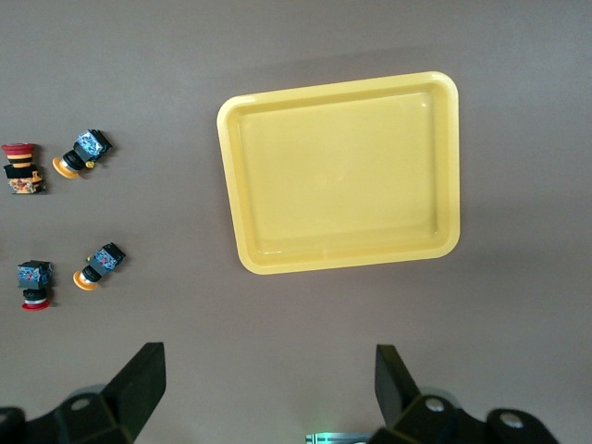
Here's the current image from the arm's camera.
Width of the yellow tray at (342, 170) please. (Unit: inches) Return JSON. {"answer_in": 13.1}
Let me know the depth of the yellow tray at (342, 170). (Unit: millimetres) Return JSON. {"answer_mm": 539}
